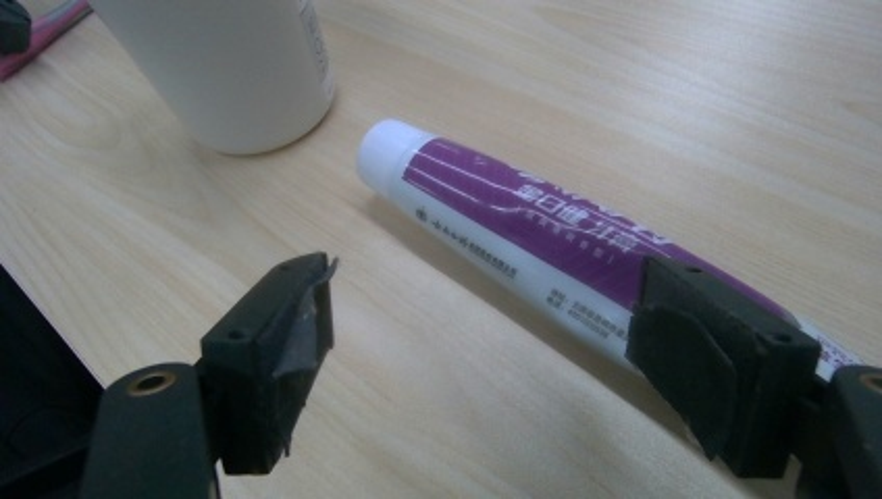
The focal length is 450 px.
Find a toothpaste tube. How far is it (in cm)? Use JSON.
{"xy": [541, 233], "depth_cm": 13.1}
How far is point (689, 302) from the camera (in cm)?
7.7
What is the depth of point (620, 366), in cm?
13.5
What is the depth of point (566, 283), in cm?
12.8
